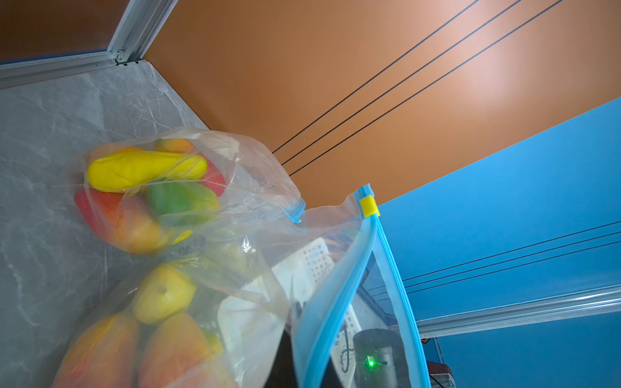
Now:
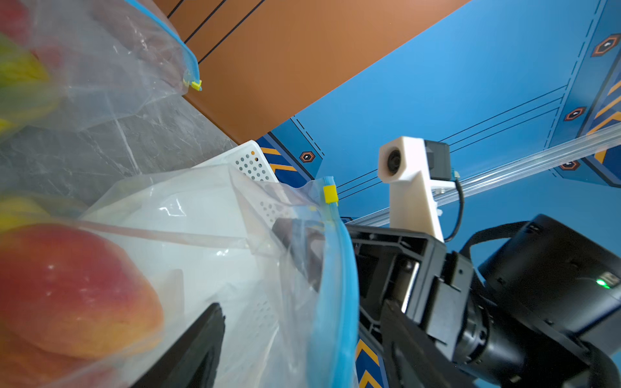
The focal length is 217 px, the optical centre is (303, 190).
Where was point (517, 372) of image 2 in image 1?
out of view
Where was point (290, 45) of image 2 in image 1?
[357, 168]
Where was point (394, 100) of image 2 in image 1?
[450, 211]
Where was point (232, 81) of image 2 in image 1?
[309, 189]
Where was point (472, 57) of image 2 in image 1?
[529, 181]
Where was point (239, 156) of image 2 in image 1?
[308, 249]
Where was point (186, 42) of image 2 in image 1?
[283, 164]
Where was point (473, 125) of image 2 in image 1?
[546, 240]
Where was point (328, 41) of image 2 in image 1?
[389, 167]
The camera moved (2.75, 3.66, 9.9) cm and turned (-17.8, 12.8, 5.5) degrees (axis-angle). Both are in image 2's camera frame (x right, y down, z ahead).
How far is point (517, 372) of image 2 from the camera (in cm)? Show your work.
Match in image 1: out of view, so can't triangulate
Depth ~ 14.6 cm
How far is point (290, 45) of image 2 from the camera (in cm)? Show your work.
Match in image 1: (357, 168)
Lens distortion: small, but non-square pixels can throw off triangulation
Depth ~ 42.2 cm
